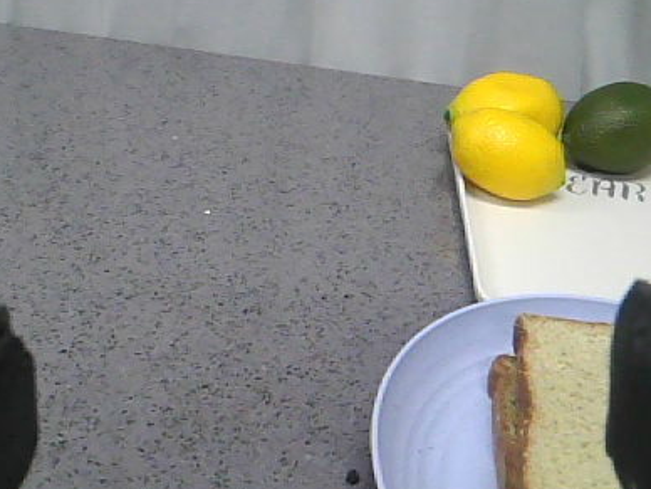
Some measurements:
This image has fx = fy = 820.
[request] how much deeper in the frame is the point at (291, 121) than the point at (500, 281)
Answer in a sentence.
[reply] Depth-wise, the point at (291, 121) exceeds the point at (500, 281) by 6.0 inches.
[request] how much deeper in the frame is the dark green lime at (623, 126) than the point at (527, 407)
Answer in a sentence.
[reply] Depth-wise, the dark green lime at (623, 126) exceeds the point at (527, 407) by 9.8 inches.
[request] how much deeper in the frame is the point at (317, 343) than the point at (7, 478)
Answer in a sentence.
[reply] Depth-wise, the point at (317, 343) exceeds the point at (7, 478) by 12.4 inches.
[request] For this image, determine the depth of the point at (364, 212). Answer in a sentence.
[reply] Looking through the camera, the point at (364, 212) is about 20.5 inches away.
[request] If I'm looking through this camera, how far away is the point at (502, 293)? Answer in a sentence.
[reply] The picture puts the point at (502, 293) at a depth of 18.2 inches.
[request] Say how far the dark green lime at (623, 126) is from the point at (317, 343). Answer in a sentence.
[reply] Going straight from the dark green lime at (623, 126) to the point at (317, 343) covers 11.7 inches.
